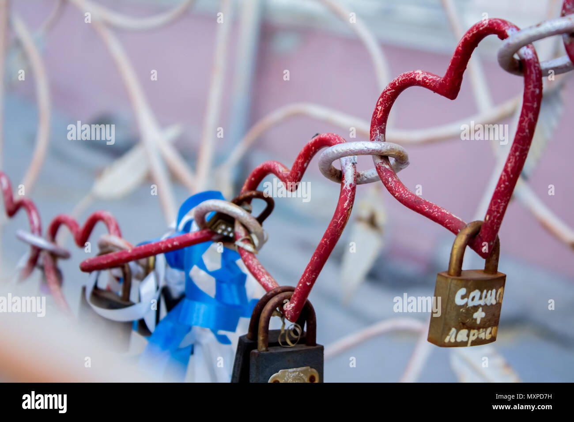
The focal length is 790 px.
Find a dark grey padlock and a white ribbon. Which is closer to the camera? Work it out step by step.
Dark grey padlock: at (252, 336), depth ≈ 47.9 cm
White ribbon: at (136, 308), depth ≈ 58.6 cm
Comparison: 47.9 < 58.6
Answer: dark grey padlock
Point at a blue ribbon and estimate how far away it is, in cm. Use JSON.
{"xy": [198, 301], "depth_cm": 56.7}
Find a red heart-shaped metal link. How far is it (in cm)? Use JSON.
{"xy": [451, 93], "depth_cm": 42.1}
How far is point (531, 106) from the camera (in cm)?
39.8
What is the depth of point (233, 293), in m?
0.573
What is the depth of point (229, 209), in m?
0.517
